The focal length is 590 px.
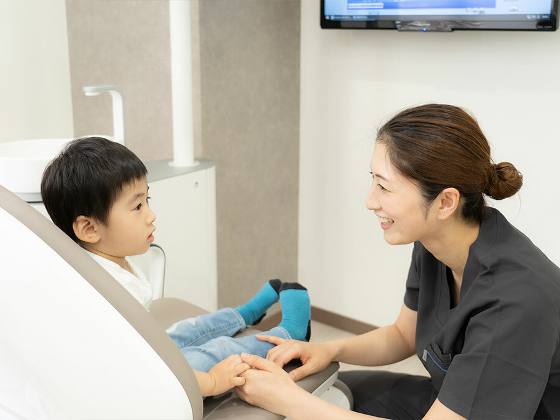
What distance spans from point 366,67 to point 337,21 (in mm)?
229

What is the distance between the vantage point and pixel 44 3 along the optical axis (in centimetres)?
223

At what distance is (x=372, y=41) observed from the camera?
2325 mm

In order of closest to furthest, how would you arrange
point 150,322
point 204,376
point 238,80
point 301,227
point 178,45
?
1. point 150,322
2. point 204,376
3. point 178,45
4. point 238,80
5. point 301,227

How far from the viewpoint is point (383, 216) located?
126 cm

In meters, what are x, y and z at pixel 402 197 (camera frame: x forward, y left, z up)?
(1.20, -0.25, 0.03)

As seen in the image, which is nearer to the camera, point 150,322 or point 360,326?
point 150,322

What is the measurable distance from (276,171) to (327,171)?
224 millimetres

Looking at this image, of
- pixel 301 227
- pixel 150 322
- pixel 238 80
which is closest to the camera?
pixel 150 322

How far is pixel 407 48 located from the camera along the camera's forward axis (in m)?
2.25

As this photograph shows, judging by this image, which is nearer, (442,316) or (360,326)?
(442,316)

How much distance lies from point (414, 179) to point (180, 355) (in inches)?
22.7

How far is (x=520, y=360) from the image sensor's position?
1.05 metres

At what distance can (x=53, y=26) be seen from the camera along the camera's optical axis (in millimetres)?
2285

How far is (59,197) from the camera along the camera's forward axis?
115 centimetres

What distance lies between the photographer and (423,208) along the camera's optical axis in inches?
46.8

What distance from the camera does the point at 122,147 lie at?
1.22 meters

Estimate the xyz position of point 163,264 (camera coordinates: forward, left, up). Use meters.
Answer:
(1.66, 0.33, -0.15)

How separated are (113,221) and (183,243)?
0.80 meters

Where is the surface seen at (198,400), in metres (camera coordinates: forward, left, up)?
(0.90, 0.12, -0.29)

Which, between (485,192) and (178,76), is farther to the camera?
(178,76)

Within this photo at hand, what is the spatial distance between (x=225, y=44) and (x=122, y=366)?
1.59 meters

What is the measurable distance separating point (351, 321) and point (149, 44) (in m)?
1.47
